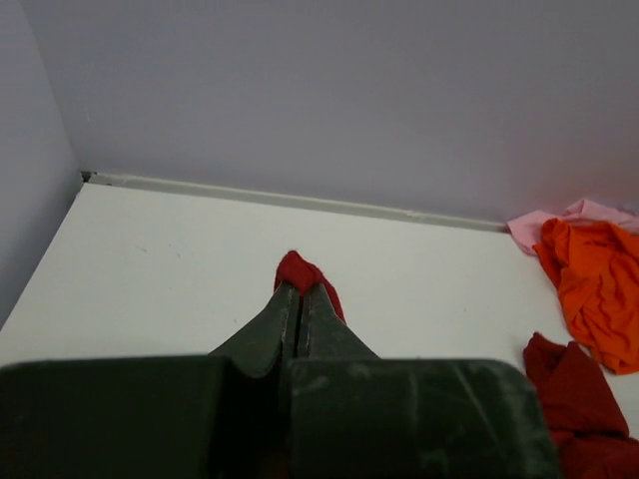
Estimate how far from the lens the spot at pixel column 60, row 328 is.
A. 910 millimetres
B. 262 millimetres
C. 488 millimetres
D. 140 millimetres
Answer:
C
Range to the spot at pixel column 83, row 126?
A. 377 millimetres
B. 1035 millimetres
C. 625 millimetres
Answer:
C
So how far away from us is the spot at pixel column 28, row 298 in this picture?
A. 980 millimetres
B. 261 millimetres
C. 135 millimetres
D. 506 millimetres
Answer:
D
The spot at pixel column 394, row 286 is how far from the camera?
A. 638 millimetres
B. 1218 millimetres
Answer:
A
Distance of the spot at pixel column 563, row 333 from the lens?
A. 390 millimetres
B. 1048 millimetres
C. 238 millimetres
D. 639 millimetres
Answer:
D
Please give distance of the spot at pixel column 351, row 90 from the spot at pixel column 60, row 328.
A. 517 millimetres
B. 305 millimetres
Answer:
A
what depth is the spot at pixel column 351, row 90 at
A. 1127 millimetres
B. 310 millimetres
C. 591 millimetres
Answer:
C
